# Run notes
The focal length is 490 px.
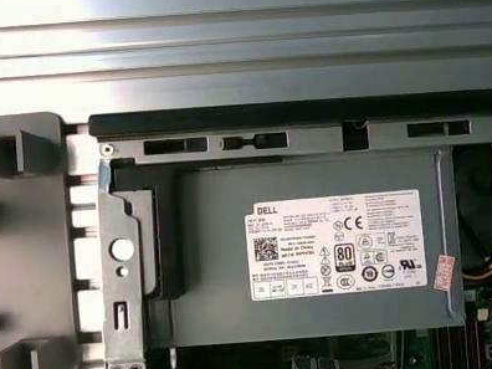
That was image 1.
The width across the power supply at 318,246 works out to 3.1 inches.
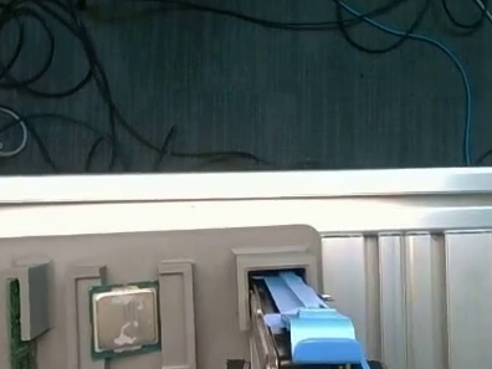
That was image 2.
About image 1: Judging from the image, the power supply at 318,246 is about 4.6 inches long.
